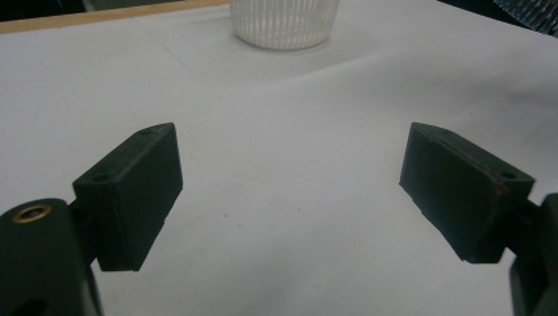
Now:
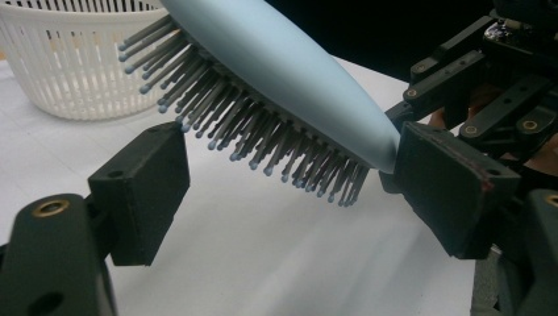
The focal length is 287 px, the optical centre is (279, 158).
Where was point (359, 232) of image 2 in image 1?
[527, 159]
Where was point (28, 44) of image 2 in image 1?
out of view
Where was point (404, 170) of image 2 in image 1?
on the gripper
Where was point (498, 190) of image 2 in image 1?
on the gripper
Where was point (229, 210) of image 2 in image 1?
[401, 123]
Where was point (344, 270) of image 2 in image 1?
hidden
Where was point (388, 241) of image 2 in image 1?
out of view
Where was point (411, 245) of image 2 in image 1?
out of view
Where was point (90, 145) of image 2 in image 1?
[281, 66]
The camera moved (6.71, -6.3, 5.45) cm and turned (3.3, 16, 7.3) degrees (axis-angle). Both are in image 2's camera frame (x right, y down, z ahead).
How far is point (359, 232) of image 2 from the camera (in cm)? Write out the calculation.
Match in image 1: (527, 159)
Lens distortion: small
Without the rotation = (527, 159) rotated by (-3.3, -16, -7.3) degrees = (411, 152)
Disparity in y = 152 - 232 = -80 px
Pixels from centre = 152 - 158 = -6 px
Depth = (focal length × move down - pixels from centre × move ahead) / disparity = (287 × (-6.3) - (-6) × 5.45) / (-80) = (-1808.1 - (-32.7)) / (-80) = -1775.4 / (-80) = 22.2 cm
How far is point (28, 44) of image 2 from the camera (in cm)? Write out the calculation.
Match in image 1: out of view, so can't triangulate
Estimated depth ≈ 20.9 cm
